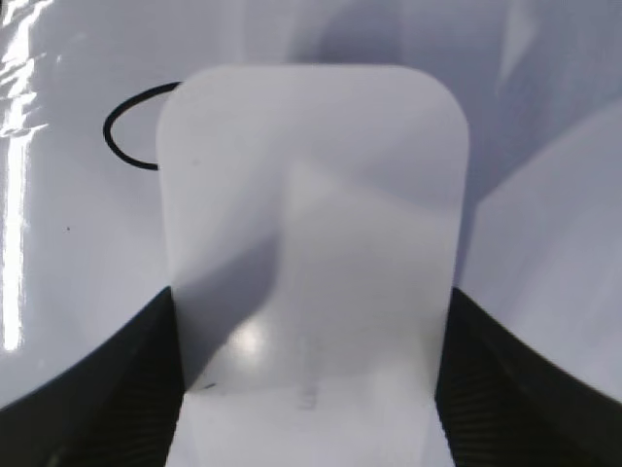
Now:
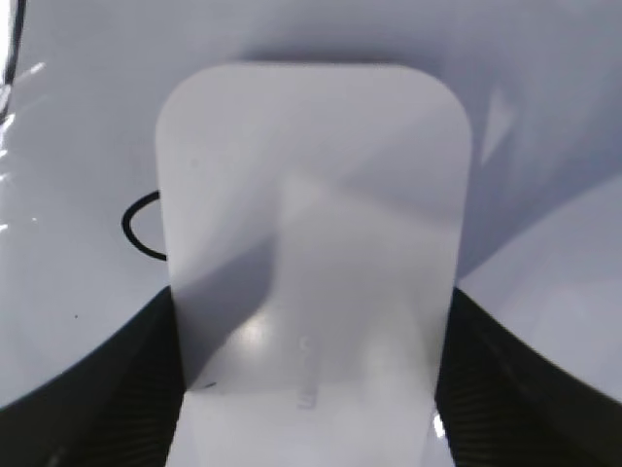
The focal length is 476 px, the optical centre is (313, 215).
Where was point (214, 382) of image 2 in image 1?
moved
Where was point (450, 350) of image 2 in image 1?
on the gripper
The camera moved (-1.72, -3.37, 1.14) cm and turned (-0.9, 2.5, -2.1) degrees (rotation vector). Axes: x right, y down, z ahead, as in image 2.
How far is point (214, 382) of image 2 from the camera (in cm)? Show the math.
Match in image 1: it moved, so can't triangulate
Depth by eye ≈ 11.4 cm
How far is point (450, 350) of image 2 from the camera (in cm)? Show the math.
Match in image 1: it moves with the camera, so can't triangulate
Depth by eye ≈ 10.5 cm
